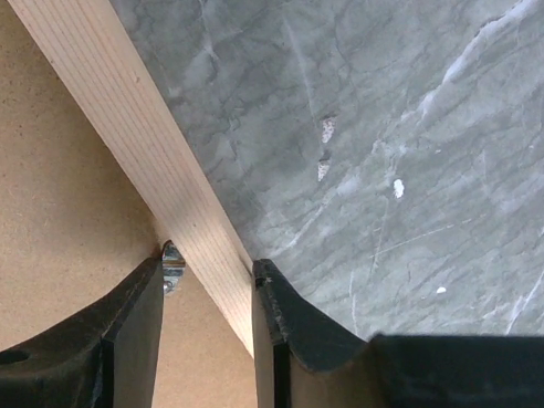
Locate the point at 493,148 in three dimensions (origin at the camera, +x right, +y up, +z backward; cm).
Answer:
(7.7, 1.9, -17.4)

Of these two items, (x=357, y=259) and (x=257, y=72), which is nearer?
(x=257, y=72)

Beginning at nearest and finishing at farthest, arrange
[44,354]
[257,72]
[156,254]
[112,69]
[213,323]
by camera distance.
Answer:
[44,354]
[112,69]
[257,72]
[156,254]
[213,323]

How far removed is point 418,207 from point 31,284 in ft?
0.447

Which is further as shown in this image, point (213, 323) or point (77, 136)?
point (213, 323)

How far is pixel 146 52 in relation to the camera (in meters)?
0.119

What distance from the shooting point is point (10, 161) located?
4.80 inches

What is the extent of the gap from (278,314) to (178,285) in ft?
0.245

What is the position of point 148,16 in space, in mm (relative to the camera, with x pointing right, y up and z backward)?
(-30, 46, -115)

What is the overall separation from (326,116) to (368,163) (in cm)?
2.5

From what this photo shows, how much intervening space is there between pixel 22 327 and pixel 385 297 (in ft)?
0.467

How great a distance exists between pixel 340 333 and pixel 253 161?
7.4 centimetres

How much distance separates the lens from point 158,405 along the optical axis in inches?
7.76

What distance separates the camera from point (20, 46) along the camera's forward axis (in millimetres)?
108

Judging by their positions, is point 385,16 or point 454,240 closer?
point 385,16

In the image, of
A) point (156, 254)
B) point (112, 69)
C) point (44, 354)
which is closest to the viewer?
point (44, 354)

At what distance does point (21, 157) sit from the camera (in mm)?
122

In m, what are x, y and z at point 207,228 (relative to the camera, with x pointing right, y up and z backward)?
(-0.020, -0.007, -0.143)

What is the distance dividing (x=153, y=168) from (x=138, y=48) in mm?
31

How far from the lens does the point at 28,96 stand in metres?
0.114

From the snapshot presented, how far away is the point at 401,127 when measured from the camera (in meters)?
0.157

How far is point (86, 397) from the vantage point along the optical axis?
6.2 cm

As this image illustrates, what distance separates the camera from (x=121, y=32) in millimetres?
109
